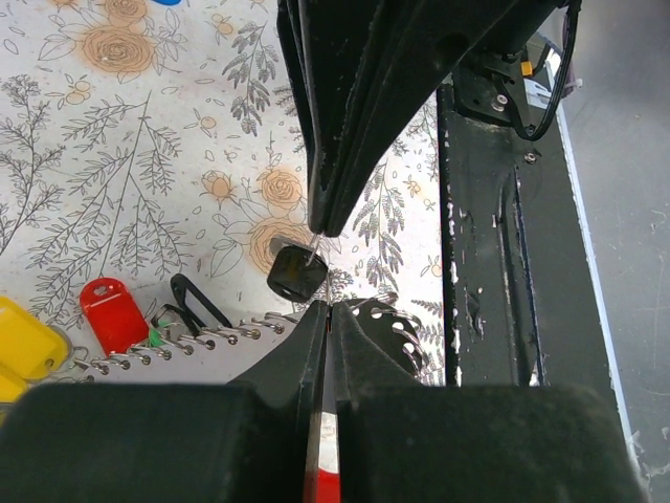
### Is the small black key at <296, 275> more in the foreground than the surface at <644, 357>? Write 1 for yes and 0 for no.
1

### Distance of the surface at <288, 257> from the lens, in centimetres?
19.1 centimetres.

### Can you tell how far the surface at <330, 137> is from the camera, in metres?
0.115 metres.

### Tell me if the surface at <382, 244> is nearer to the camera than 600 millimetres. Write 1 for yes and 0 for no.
1

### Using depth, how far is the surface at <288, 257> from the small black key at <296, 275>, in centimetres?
0.9 centimetres.

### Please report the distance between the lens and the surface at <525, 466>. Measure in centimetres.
3.0 centimetres.

